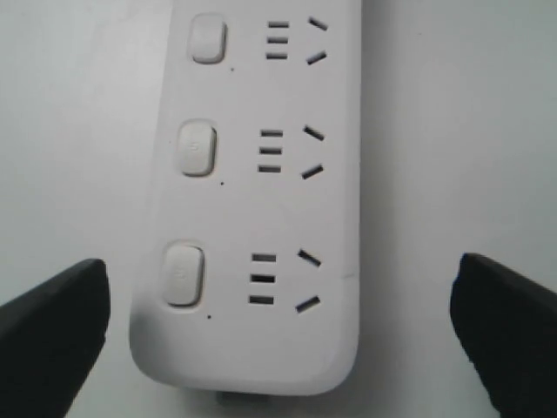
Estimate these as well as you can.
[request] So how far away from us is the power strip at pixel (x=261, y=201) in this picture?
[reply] 124 millimetres
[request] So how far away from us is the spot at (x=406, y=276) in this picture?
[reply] 154 millimetres
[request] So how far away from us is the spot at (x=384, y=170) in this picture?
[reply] 165 millimetres
